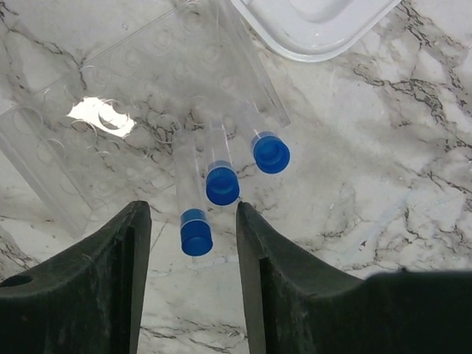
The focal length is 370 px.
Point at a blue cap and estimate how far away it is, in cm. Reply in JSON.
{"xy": [270, 151], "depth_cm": 14.2}
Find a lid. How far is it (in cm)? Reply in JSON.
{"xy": [310, 0], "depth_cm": 18.7}
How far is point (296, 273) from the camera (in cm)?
7.7
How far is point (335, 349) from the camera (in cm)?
4.2
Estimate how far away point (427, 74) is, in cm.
21.4
